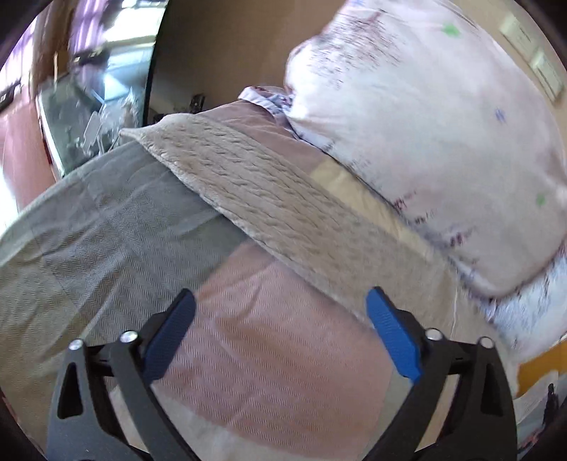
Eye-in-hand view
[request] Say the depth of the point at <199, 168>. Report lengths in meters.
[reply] 0.161 m from the camera.
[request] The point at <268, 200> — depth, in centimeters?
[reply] Roughly 17.3 cm.
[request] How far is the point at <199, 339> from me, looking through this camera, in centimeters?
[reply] I'd say 10.0 cm.
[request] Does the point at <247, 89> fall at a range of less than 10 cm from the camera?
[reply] no
